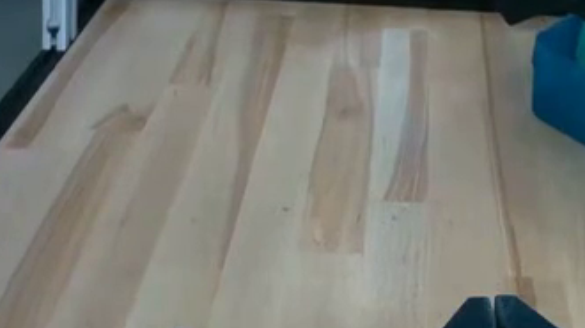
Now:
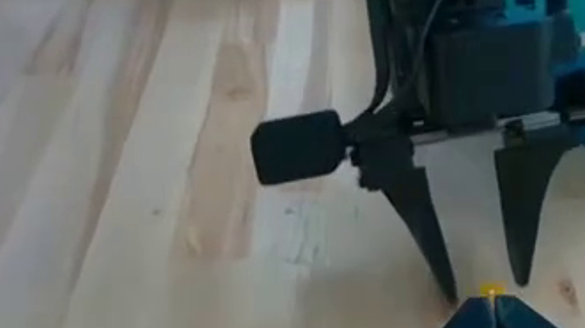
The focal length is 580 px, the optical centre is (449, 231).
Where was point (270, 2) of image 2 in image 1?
[373, 31]
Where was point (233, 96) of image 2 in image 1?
[344, 114]
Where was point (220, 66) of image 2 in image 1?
[333, 87]
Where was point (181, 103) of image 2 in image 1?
[302, 117]
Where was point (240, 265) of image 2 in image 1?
[356, 259]
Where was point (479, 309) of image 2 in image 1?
on the gripper
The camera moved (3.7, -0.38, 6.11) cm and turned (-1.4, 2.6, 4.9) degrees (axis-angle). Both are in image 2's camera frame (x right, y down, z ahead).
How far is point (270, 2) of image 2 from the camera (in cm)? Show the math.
In image 1: (373, 31)
Lens distortion: small
With the camera's turn undone = (373, 31) rotated by (1.4, -2.6, -4.9) degrees = (328, 22)
Disparity in x = 328 - 270 = 58 px
Pixels from centre = 328 - 449 = -121 px
Depth = (focal length * move right - pixels from centre * move ahead) / disparity = (580 * 3.7 - (-121) * 6.11) / 58 = (2146 - (-739.31)) / 58 = 2885.31 / 58 = 49.7 cm
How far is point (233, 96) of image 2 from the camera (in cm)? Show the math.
In image 1: (344, 114)
Lens distortion: small
With the camera's turn undone = (344, 114) rotated by (1.4, -2.6, -4.9) degrees = (306, 109)
Disparity in x = 306 - 233 = 73 px
Pixels from centre = 306 - 449 = -143 px
Depth = (focal length * move right - pixels from centre * move ahead) / disparity = (580 * 3.7 - (-143) * 6.11) / 73 = (2146 - (-873.73)) / 73 = 3019.73 / 73 = 41.4 cm
